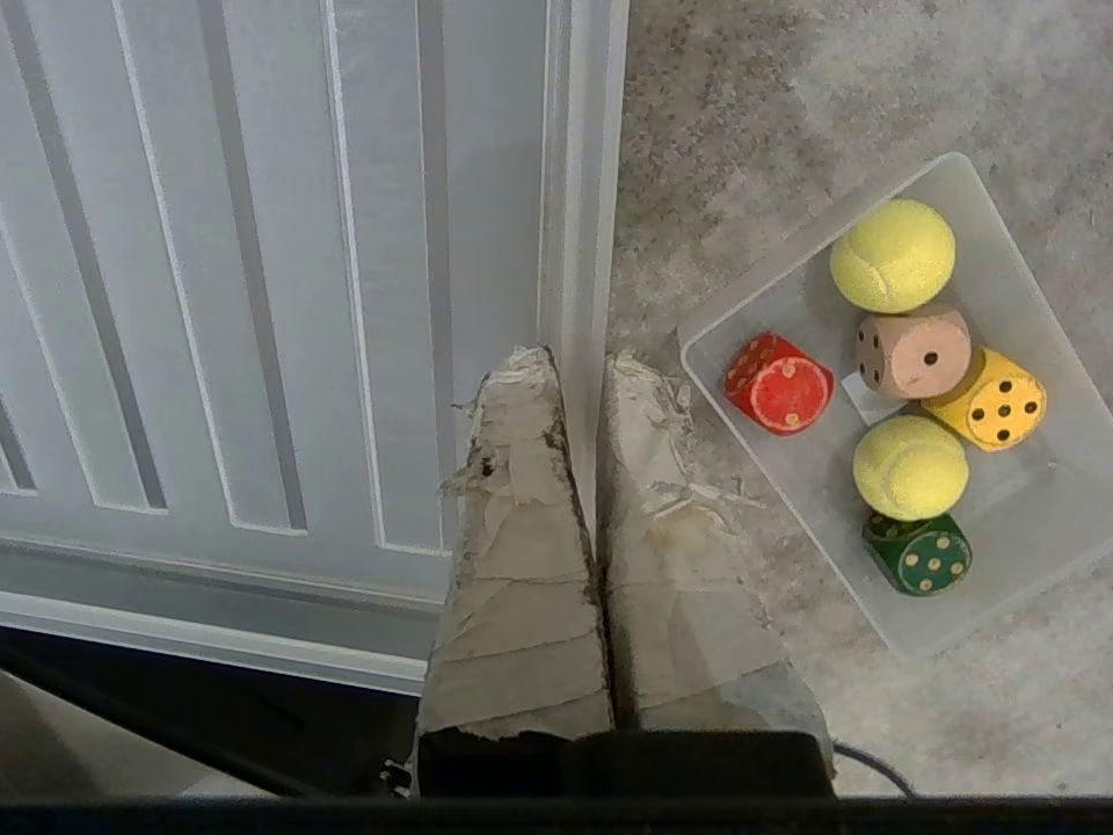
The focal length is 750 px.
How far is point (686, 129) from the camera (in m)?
0.445
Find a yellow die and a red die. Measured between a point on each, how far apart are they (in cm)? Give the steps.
Yellow die: at (990, 409), depth ~ 44.1 cm
Red die: at (779, 384), depth ~ 43.7 cm
Gap across the image ~ 12.8 cm
Depth gap = 44.1 - 43.7 = 0.4 cm
Total distance = sqrt(gap across the image**2 + depth gap**2) = sqrt(12.8**2 + 0.4**2) = 12.8 cm
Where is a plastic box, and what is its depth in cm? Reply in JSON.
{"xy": [1062, 500], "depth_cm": 48.0}
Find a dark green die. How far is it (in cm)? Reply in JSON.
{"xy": [918, 549], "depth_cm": 47.3}
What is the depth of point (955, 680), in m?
0.563
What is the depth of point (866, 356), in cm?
46.0
